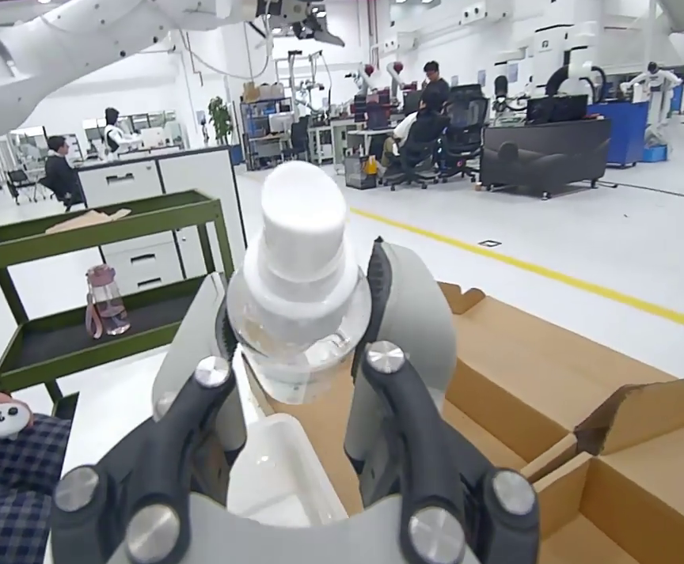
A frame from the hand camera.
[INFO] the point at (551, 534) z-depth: 12.7in.
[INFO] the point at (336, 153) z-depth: 235.5in.
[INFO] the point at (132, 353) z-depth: 38.6in.
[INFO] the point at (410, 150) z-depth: 188.8in.
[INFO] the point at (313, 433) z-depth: 17.7in.
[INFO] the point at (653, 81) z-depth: 213.9in.
